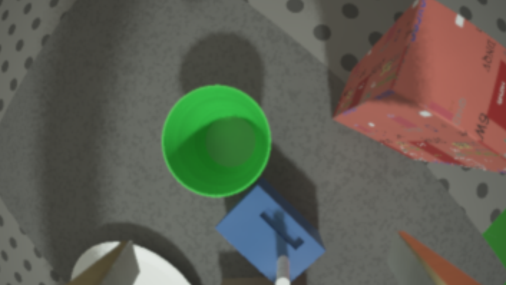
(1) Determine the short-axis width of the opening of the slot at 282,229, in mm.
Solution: around 10 millimetres
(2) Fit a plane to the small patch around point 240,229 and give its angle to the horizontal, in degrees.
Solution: around 0°
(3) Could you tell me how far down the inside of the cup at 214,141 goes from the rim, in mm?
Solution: around 65 millimetres
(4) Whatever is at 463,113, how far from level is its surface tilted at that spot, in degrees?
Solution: around 0°
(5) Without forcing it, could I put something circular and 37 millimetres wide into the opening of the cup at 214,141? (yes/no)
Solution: yes
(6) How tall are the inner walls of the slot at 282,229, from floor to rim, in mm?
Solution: around 7 millimetres
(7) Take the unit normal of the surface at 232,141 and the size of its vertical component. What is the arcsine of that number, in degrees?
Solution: around 90°
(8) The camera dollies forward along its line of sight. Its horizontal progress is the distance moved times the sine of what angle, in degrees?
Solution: around 6°
